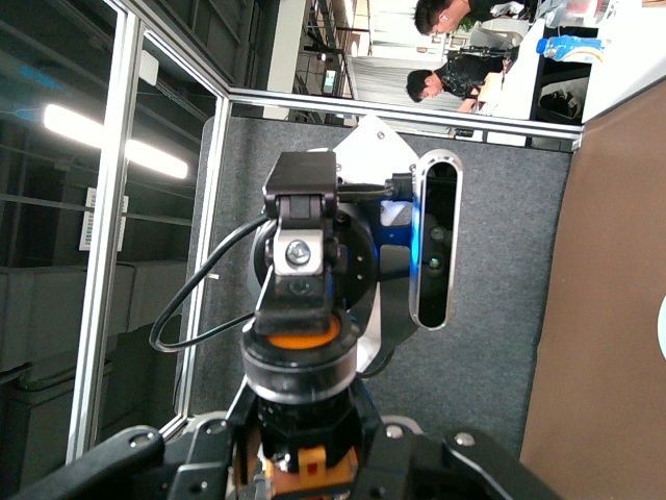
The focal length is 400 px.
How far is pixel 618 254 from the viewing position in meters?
0.939

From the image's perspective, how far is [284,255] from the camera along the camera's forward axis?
125 millimetres

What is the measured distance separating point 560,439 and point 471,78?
7.376 ft

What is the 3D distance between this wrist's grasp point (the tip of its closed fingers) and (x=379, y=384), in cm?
133.3

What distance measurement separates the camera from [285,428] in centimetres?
12.5

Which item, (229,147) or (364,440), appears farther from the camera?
(229,147)

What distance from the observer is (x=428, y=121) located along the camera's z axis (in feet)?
4.322

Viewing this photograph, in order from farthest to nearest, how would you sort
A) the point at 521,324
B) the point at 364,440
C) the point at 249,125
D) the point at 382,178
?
the point at 249,125 → the point at 521,324 → the point at 382,178 → the point at 364,440

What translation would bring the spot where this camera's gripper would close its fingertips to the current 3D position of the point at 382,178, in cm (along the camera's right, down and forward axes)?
(4.1, -10.7, 9.8)

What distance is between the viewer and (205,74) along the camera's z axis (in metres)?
1.201

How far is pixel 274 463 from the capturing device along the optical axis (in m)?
0.134

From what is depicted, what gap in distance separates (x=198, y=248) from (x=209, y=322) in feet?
0.927

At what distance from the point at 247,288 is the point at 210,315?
6.86 inches

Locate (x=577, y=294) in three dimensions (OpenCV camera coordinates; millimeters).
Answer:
(669, 117, 1108)

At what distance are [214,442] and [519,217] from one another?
1.406 m

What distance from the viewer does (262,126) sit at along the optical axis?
1463 mm

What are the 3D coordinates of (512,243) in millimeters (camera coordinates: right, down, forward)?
(594, -30, 1350)

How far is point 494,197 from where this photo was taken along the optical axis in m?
1.358

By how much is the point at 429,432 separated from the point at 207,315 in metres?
0.898

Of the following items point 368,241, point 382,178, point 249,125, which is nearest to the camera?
point 368,241

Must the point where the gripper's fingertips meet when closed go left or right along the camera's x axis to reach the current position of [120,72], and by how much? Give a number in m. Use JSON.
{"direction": "left", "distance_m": 0.463}

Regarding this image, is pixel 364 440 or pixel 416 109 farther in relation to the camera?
pixel 416 109

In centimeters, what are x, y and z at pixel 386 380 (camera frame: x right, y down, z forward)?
(17.9, 45.3, 141.9)

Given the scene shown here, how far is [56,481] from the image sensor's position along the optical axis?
93 millimetres

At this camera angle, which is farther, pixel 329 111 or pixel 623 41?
pixel 329 111

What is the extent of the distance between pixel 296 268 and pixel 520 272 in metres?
1.376

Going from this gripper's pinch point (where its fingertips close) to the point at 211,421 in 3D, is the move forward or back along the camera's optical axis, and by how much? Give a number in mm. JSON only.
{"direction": "back", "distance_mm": 45}
